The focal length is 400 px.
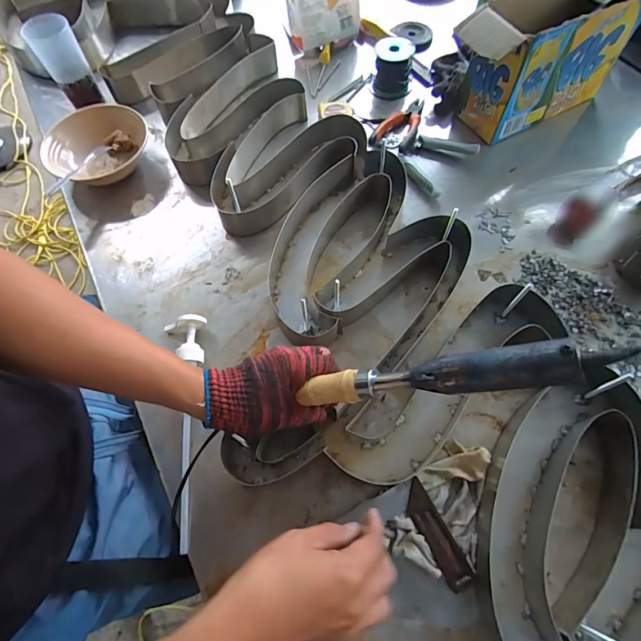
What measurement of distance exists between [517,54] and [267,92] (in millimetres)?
404

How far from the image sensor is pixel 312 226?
2.000 feet

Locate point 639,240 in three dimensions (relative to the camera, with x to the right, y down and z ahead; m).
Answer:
(0.426, -0.106, 0.528)

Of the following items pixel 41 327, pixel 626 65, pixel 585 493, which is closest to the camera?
pixel 41 327

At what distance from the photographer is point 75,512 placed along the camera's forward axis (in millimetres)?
407

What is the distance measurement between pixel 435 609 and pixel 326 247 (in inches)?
18.17

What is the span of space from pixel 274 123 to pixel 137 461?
57.4 cm

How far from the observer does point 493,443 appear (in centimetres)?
46.6

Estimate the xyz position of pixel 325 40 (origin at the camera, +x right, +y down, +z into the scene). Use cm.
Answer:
(1.0, -54.7, 77.3)

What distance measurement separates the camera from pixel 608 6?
22.51 inches

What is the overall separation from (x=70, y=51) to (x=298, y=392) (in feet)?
2.335

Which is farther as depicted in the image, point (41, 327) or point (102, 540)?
point (102, 540)

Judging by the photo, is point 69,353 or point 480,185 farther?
point 480,185

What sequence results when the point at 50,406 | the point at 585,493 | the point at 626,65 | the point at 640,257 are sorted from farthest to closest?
1. the point at 626,65
2. the point at 640,257
3. the point at 585,493
4. the point at 50,406

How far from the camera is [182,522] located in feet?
1.435

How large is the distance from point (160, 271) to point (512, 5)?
0.663 m

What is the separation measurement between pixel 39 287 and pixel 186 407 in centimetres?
15.9

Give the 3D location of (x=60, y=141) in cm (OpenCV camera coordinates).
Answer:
(-41.4, -28.4, 63.0)

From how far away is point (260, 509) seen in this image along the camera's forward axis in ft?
1.462

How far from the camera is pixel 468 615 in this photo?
0.394 m

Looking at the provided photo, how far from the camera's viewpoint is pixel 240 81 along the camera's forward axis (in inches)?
29.33

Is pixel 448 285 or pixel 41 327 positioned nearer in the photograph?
pixel 41 327

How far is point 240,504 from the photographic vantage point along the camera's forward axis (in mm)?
449
